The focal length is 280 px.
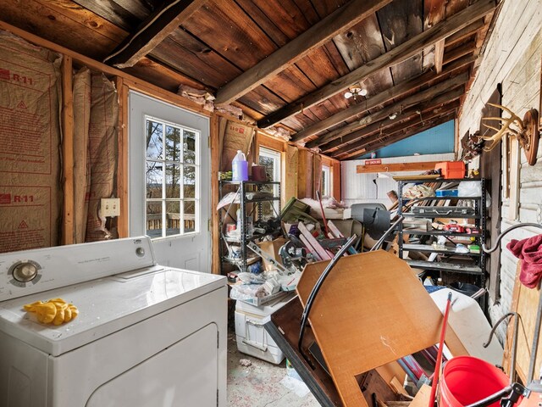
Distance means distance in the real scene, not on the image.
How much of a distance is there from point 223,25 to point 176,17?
45 cm

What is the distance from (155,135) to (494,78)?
9.58ft

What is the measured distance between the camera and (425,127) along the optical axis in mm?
6375

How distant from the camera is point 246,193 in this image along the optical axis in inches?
110

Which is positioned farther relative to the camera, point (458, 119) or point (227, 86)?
point (458, 119)

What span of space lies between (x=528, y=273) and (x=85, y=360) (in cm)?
154

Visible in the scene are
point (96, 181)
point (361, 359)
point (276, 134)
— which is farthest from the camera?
point (276, 134)

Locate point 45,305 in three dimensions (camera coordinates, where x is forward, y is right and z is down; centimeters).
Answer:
(86, -69, 31)

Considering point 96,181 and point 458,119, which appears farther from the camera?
point 458,119

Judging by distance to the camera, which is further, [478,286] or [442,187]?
[442,187]

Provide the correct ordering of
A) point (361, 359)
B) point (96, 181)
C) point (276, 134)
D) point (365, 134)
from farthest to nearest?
point (365, 134) > point (276, 134) > point (96, 181) > point (361, 359)

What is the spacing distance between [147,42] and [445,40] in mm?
2834

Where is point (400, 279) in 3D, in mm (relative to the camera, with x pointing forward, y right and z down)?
(1292, 597, 348)

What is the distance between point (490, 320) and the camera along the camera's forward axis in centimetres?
225

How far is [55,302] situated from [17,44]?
4.59 feet

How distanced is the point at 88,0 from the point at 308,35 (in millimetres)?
1416

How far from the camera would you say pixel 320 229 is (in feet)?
12.4

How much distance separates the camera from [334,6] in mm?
1982

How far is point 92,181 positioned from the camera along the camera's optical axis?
183cm

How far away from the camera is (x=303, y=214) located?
12.6 ft

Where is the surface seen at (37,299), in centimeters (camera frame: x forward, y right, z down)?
(103, -86, 35)

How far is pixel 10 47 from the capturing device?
1.43 m

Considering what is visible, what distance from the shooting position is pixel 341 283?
1113 mm
